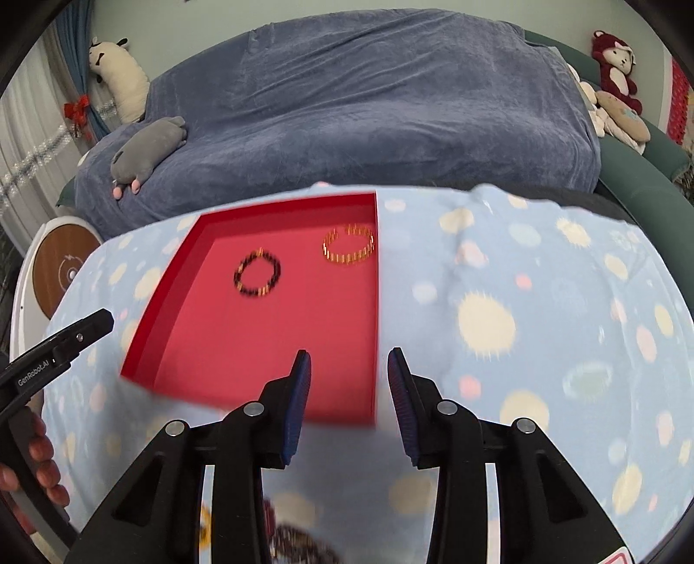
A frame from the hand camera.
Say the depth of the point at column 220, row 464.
52mm
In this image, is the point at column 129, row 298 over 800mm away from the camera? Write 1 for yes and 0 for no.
0
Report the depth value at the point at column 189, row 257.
305mm
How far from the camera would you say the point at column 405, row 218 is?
334mm
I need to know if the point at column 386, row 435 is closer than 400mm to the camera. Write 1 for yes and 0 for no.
1
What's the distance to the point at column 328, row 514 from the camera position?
145mm
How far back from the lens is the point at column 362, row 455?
173mm
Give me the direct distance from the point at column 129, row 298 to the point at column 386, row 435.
413mm
